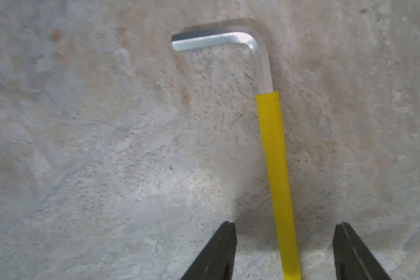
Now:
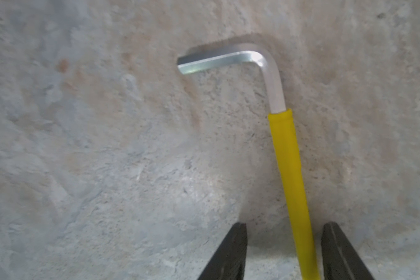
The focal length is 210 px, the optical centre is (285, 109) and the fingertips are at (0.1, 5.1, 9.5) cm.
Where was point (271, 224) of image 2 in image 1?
[254, 205]
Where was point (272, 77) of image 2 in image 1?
[262, 60]
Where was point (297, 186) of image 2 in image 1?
[281, 168]
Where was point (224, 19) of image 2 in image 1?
[219, 3]
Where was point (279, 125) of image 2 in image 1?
[266, 105]
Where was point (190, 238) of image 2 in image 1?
[173, 216]
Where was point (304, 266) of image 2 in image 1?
[284, 250]
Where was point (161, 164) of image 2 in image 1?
[148, 140]
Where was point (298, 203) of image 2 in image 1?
[281, 185]
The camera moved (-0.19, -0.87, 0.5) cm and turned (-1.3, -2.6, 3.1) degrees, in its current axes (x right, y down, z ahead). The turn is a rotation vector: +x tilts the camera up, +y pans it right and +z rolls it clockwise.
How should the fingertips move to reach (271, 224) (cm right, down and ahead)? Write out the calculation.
Same point in image 1: (254, 205)
Lens distortion: small
Corrected for the turn = (254, 205) rotated by (1.3, 2.6, -3.1) degrees = (269, 200)
Parallax in y = 200 - 224 = -24 px
Pixels from centre = 200 - 109 = 91 px
Depth = (focal length · move down - pixels from centre · move ahead) / parallax = (210 · (-0.87) - 91 · 0.5) / (-24) = (-182.7 - 45.5) / (-24) = -228.2 / (-24) = 9.5 cm
Right of the camera ≈ -0.6 cm
Down from the camera ≈ 4.9 cm
Offset = (right, down, depth) - fingertips = (-0.6, 4.9, 9.5) - (0.1, 5.1, 9.5) = (-0.7, -0.2, 0.0) cm
Would the fingertips close on that exact spot? yes
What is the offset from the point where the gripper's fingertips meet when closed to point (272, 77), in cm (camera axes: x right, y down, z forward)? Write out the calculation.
Same point in image 1: (262, 60)
Lens distortion: small
Corrected for the turn = (262, 60) rotated by (1.3, 2.6, -3.1) degrees = (269, 56)
Parallax in y = 56 - 77 = -21 px
Pixels from centre = 56 - 109 = -53 px
Depth = (focal length · move down - pixels from centre · move ahead) / parallax = (210 · (-0.87) - (-53) · 0.5) / (-21) = (-182.7 - (-26.5)) / (-21) = -156.2 / (-21) = 7.4 cm
Right of the camera = (x - centre x) · depth / focal length = (272 - 285) · 7.4 / 210 = -0.5 cm
Down from the camera = (y - centre y) · depth / focal length = (77 - 109) · 7.4 / 210 = -1.1 cm
Offset = (right, down, depth) - fingertips = (-0.5, -1.1, 7.4) - (0.1, 5.1, 9.5) = (-0.6, -6.2, -2.1) cm
Would the fingertips close on that exact spot? no
